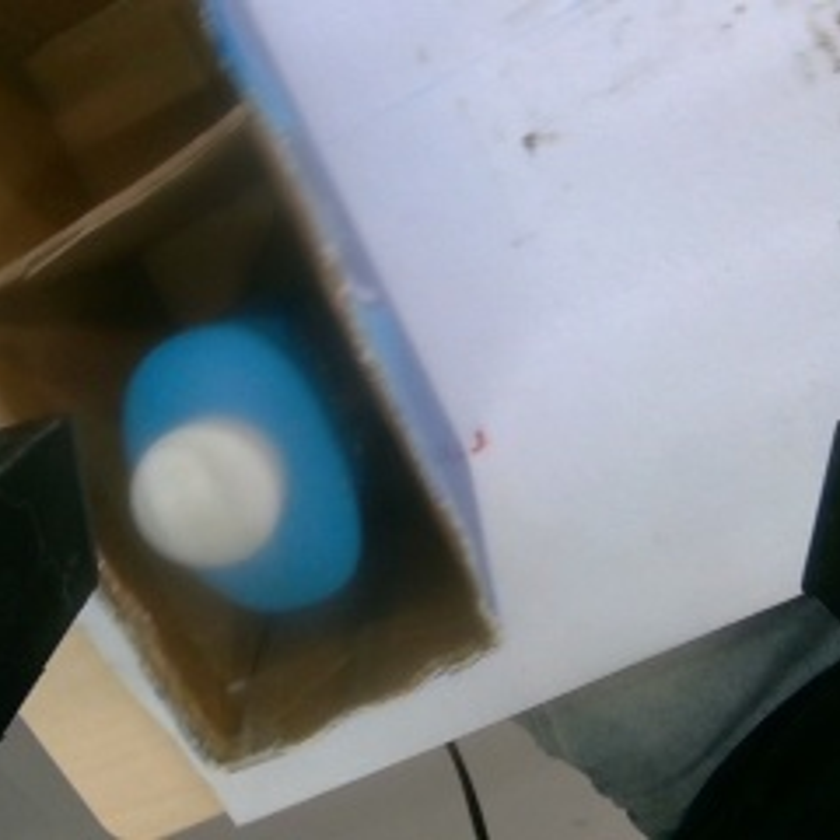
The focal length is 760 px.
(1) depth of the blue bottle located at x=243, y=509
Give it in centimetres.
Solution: 16 cm
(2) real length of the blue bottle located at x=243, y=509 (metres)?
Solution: 0.08 m
